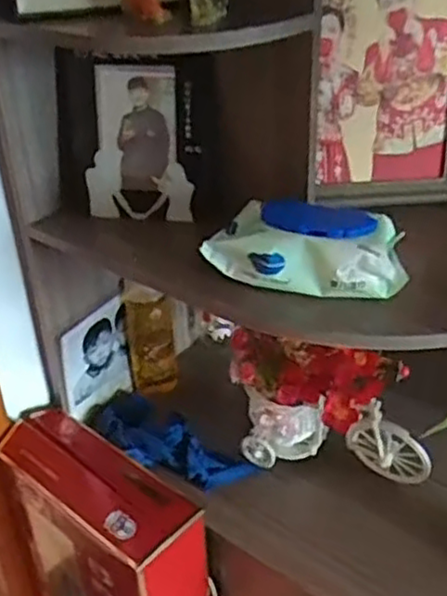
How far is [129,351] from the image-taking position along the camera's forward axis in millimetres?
1082

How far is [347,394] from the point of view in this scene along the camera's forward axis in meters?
0.849

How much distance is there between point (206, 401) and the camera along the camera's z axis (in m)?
1.162

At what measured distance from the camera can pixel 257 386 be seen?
89.4 cm

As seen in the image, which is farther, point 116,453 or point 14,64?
point 116,453

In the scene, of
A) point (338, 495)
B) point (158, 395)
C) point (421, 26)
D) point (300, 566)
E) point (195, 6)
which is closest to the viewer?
point (195, 6)

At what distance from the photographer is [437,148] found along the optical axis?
2.737 feet

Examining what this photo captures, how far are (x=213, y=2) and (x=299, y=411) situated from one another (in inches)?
20.92

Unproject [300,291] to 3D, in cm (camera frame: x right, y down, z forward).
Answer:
(7.6, -0.7, 68.7)

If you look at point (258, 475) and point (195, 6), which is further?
point (258, 475)

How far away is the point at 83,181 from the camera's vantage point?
842 millimetres

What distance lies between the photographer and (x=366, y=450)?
3.123ft

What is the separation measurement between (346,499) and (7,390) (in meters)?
0.504

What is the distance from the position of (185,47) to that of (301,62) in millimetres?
136

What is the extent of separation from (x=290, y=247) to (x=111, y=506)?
41.9cm

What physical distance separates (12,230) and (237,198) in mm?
289

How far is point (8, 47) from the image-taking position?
719 millimetres

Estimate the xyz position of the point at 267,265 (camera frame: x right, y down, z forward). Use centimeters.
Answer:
(4.3, -3.2, 67.9)

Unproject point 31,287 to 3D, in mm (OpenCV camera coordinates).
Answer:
(-257, -14, 919)

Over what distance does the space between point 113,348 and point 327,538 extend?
406 millimetres

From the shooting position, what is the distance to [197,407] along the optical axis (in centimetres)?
115.4

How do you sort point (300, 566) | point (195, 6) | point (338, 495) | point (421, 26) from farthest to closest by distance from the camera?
point (338, 495) → point (300, 566) → point (421, 26) → point (195, 6)
